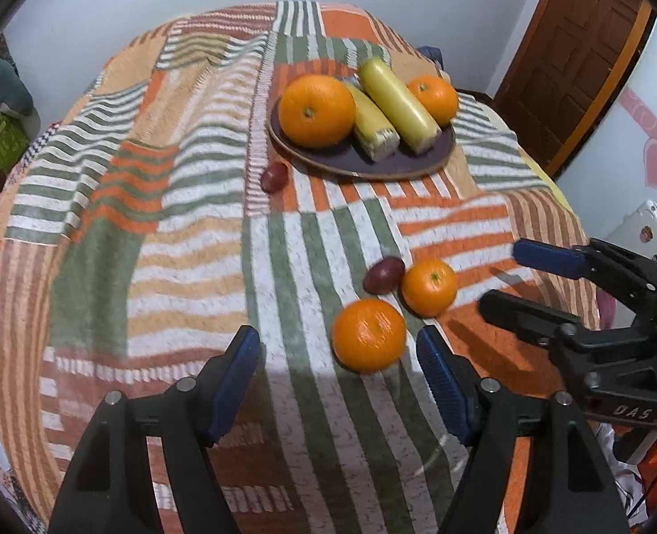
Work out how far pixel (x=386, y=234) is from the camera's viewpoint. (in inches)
about 7.3 inches
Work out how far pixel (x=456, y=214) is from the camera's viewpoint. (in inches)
about 7.8 inches
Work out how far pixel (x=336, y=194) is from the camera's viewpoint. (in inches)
about 8.4 inches
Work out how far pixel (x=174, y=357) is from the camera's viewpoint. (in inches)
about 5.0 inches
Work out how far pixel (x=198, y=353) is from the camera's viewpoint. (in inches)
about 5.0 inches
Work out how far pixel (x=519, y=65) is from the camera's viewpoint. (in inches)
about 47.6 inches
